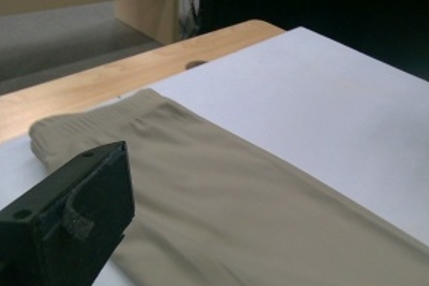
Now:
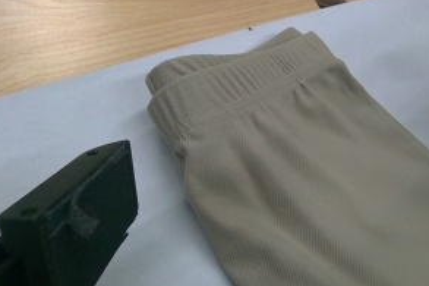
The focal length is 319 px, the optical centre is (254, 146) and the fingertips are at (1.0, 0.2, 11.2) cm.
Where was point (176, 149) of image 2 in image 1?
[44, 164]
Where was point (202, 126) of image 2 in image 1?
[56, 148]
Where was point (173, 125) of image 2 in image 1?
[41, 151]
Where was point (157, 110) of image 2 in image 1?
[35, 148]
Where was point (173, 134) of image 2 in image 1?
[41, 156]
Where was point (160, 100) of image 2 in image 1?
[33, 141]
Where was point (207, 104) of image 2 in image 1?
[59, 137]
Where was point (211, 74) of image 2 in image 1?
[63, 122]
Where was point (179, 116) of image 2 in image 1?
[42, 146]
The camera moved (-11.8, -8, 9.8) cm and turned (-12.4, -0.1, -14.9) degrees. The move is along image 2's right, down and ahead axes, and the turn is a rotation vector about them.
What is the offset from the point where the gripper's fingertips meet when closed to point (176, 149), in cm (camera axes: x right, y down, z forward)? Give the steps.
Match in image 1: (44, 164)
Lens distortion: small
With the camera's turn undone = (44, 164) rotated by (12.4, 0.1, 14.9) degrees = (50, 39)
Shift in x = 50 − 176 = -126 px
Pixels from centre = 50 − 254 = -204 px
Depth = (focal length × move right − pixels from centre × move ahead) ÷ shift = (319 × (-11.8) − (-204) × 9.8) ÷ (-126) = (-3764.2 − (-1999.2)) ÷ (-126) = -1765 ÷ (-126) = 14.0 cm
Right of the camera = (x − centre x) × depth ÷ focal length = (176 − 254) × 14.0 ÷ 319 = -3.4 cm
Down from the camera = (y − centre y) × depth ÷ focal length = (149 − 146) × 14.0 ÷ 319 = 0.1 cm
From the fingertips = (right, down, depth) − fingertips = (-3.4, 0.1, 14.0) − (1.0, 0.2, 11.2) = (-4.4, -0.1, 2.8) cm
Between the fingers? no
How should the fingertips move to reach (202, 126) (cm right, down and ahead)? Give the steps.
Match in image 1: (56, 148)
Lens distortion: small
With the camera's turn undone = (56, 148) rotated by (12.4, 0.1, 14.9) degrees = (64, 25)
Shift in x = 64 − 202 = -138 px
Pixels from centre = 64 − 254 = -190 px
Depth = (focal length × move right − pixels from centre × move ahead) ÷ shift = (319 × (-11.8) − (-190) × 9.8) ÷ (-138) = (-3764.2 − (-1862)) ÷ (-138) = -1902.2 ÷ (-138) = 13.8 cm
Right of the camera = (x − centre x) × depth ÷ focal length = (202 − 254) × 13.8 ÷ 319 = -2.2 cm
Down from the camera = (y − centre y) × depth ÷ focal length = (126 − 146) × 13.8 ÷ 319 = -0.9 cm
From the fingertips = (right, down, depth) − fingertips = (-2.2, -0.9, 13.8) − (1.0, 0.2, 11.2) = (-3.2, -1.1, 2.6) cm
Between the fingers? no
